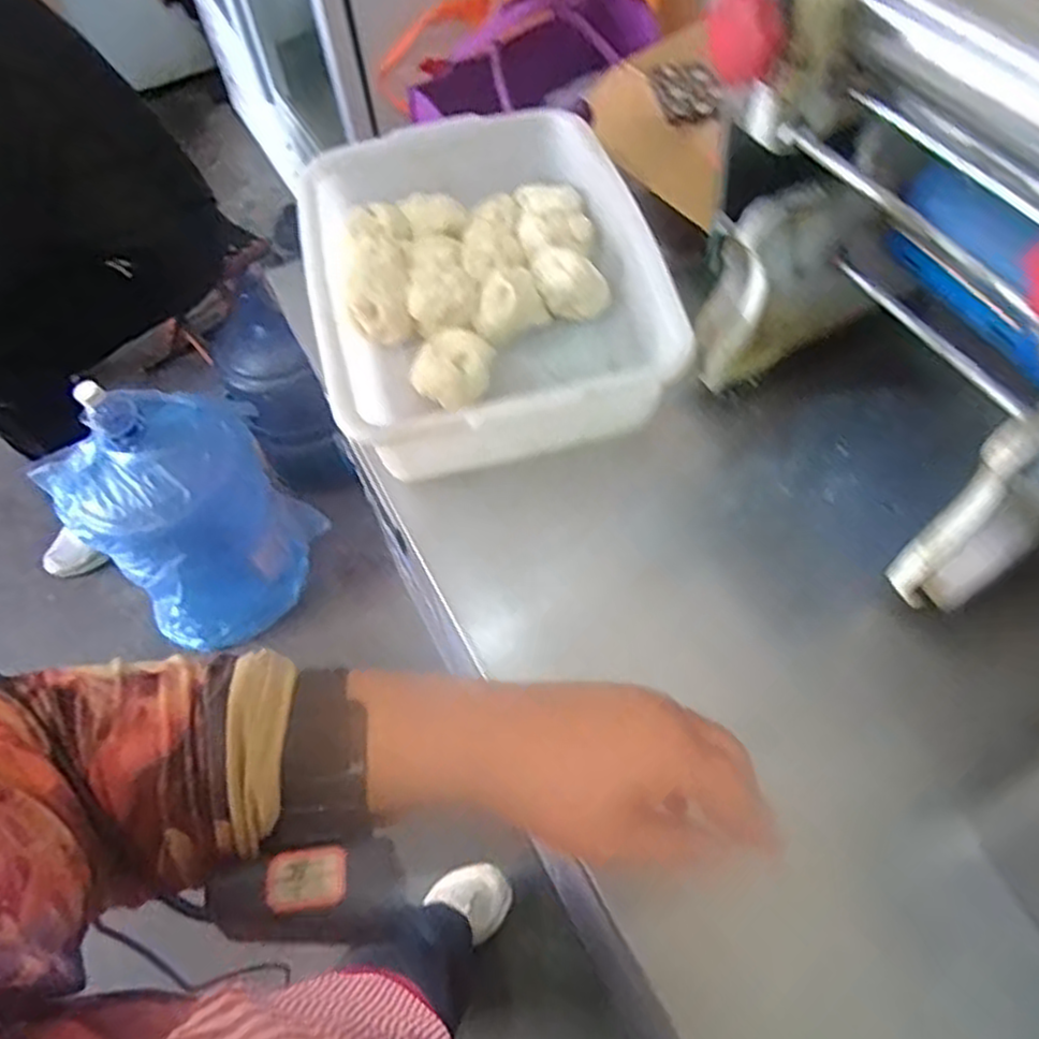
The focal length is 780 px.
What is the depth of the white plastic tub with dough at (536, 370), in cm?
68.7
